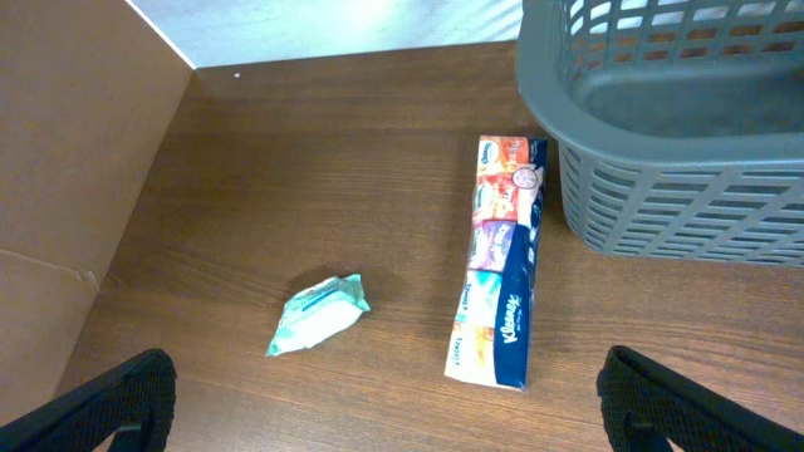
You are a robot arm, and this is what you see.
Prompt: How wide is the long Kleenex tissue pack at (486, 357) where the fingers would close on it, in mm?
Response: about 68 millimetres

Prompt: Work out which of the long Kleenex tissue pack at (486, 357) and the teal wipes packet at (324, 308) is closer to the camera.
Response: the long Kleenex tissue pack

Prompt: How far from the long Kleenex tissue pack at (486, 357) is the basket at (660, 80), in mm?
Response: about 371 millimetres

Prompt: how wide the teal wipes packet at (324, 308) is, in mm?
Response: about 62 millimetres

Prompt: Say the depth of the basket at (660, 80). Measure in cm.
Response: about 46.3 centimetres

